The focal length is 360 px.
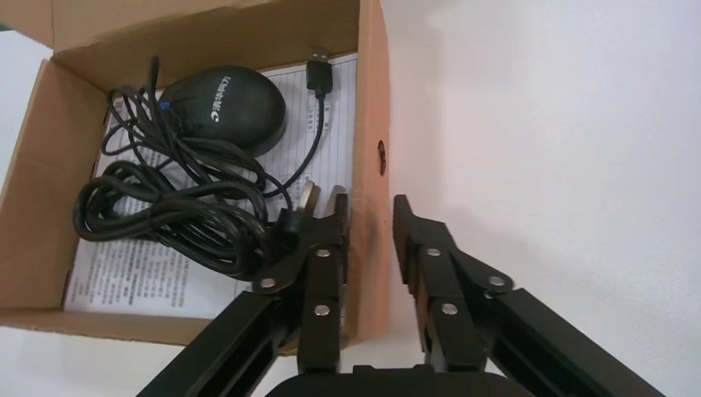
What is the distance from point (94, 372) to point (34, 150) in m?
0.16

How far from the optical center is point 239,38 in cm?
22.7

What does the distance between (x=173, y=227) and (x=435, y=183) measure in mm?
146

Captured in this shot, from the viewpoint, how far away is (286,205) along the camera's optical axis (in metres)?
0.23

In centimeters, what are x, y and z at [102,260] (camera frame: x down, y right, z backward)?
(3.9, -16.9, -24.1)

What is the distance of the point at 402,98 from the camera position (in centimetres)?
22.2

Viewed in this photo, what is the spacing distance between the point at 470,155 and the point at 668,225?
3.86 inches

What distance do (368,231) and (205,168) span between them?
131 millimetres

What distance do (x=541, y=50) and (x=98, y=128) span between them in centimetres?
32.3

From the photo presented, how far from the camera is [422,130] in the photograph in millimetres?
214

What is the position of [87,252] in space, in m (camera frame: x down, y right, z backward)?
(0.034, -0.182, -0.244)

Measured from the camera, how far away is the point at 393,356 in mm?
192

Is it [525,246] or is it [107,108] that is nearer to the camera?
[525,246]

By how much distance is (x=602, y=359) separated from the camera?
72 millimetres

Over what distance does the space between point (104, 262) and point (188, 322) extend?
0.299 feet

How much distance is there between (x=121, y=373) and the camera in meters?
0.24

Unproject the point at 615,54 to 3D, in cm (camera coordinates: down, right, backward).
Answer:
(-8.0, 14.1, -19.2)

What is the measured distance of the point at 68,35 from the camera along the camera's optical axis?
244mm

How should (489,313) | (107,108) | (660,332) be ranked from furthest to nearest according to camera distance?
(107,108) → (660,332) → (489,313)

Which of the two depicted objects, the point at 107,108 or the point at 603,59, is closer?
the point at 603,59

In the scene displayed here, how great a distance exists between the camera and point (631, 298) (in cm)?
17.0

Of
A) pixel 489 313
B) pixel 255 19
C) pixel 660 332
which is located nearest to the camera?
pixel 489 313
